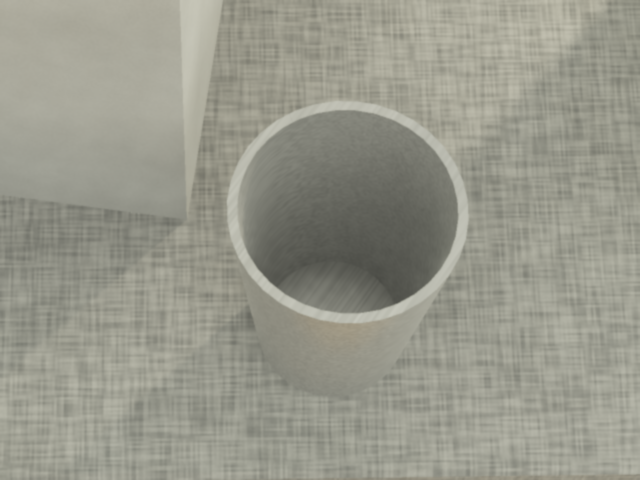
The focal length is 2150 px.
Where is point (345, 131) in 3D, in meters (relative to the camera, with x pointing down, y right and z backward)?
(-0.034, 0.008, -0.665)

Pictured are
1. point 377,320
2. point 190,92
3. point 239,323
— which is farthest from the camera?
point 239,323

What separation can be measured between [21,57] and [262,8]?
5.99 inches

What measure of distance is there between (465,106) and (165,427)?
0.159m

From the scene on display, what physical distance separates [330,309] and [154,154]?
8.4 cm

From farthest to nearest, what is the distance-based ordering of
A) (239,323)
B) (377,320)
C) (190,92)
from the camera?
1. (239,323)
2. (190,92)
3. (377,320)

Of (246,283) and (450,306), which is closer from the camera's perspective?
(246,283)

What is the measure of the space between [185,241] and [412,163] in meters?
0.111

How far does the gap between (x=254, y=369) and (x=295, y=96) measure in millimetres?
104

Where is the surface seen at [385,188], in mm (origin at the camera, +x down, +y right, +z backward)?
(-16, 21, -688)

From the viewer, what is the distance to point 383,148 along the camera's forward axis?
2.197 ft

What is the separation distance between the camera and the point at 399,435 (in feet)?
2.365

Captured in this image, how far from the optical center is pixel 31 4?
2.021 ft

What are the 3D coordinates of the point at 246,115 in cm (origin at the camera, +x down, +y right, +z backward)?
(-4.4, -2.6, -76.4)

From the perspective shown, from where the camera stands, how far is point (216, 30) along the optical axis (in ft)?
2.521

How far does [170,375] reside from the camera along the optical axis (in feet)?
2.380

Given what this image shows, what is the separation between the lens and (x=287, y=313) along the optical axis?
0.637 m

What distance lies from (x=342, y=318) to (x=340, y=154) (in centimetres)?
7.0

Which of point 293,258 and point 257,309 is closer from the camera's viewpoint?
point 257,309

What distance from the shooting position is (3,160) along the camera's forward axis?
720 millimetres

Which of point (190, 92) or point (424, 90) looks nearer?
point (190, 92)

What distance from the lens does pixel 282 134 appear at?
654 mm

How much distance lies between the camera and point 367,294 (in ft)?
2.413
